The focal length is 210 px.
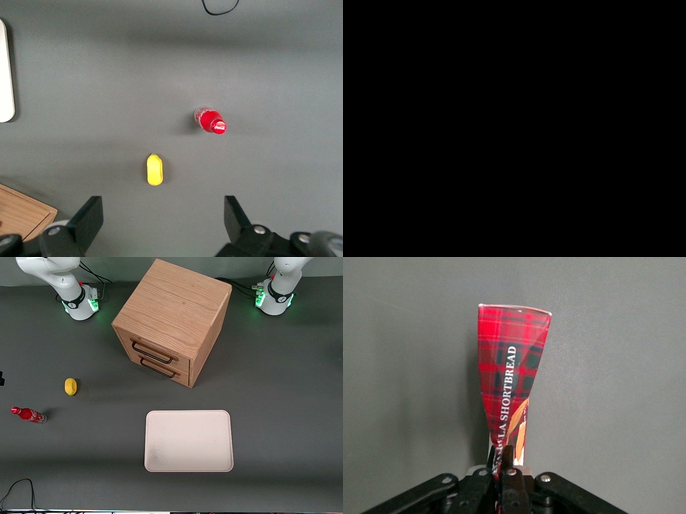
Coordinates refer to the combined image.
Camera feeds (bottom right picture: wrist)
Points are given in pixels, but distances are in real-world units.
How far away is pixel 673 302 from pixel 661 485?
221mm

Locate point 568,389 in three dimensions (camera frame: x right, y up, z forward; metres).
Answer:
(0.061, -0.001, 0.243)

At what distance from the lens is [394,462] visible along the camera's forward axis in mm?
250

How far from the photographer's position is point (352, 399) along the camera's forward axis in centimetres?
24.0

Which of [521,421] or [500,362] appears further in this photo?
[521,421]

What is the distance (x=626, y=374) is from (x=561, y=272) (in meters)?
0.14

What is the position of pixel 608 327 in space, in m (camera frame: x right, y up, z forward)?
(0.105, 0.069, 0.236)

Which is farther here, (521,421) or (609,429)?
(609,429)

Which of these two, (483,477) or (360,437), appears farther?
(360,437)

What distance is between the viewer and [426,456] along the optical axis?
249 millimetres

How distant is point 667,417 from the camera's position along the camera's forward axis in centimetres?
25.0

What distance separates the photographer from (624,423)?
9.82 inches

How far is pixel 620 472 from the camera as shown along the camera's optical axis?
0.26 metres

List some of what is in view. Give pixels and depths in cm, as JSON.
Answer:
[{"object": "red cookie box", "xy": [511, 380], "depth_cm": 12.4}]

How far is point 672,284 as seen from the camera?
0.23 m

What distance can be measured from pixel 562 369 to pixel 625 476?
15.6 cm

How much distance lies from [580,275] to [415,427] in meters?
0.26

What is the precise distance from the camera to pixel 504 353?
0.12 metres
